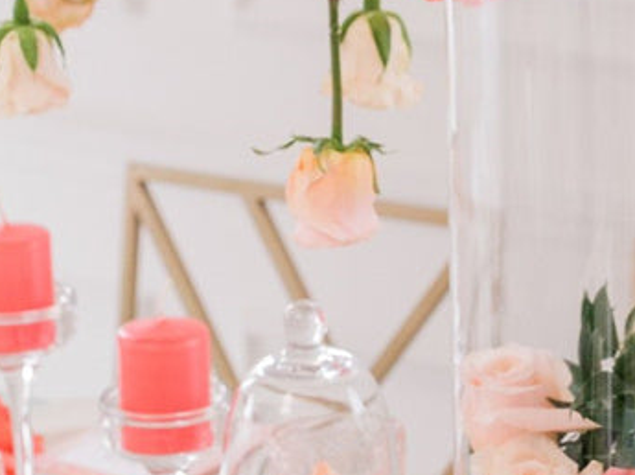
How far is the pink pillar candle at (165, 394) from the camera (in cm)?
164.3
